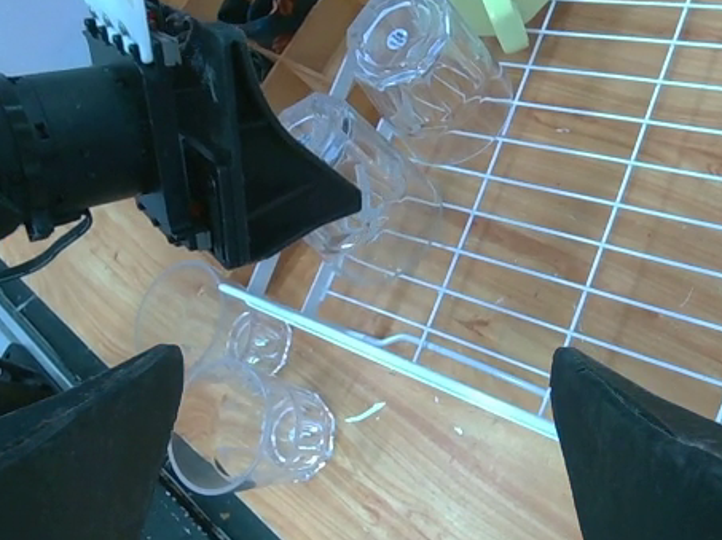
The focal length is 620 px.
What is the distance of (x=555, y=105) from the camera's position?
435 mm

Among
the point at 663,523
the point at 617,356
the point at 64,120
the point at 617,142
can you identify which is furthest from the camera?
the point at 617,142

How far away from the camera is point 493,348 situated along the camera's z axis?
0.406 meters

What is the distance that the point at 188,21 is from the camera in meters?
0.241

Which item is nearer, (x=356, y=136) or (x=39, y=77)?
(x=39, y=77)

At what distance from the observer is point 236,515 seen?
1.563 feet

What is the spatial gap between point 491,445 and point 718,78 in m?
0.274

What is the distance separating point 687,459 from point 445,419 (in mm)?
336

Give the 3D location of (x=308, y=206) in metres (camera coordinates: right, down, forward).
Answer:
(-0.025, -0.030, 0.300)

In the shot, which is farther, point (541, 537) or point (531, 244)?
point (531, 244)

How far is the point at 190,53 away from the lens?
24.0 cm

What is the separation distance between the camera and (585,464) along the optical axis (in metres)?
0.120

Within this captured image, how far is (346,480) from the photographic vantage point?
43.1cm

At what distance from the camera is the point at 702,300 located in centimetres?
35.0

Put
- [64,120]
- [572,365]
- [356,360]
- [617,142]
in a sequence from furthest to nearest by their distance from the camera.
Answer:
[356,360] → [617,142] → [64,120] → [572,365]

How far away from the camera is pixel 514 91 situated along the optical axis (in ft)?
1.496

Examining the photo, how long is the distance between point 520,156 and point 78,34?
2.009 ft

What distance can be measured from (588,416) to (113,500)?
91 millimetres

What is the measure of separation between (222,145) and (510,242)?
0.774ft

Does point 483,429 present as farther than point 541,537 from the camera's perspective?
Yes

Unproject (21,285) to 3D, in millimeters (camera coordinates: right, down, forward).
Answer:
(-383, 18, 715)

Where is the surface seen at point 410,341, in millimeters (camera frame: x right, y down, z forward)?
(35, 51, 436)

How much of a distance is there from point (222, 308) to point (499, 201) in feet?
0.758
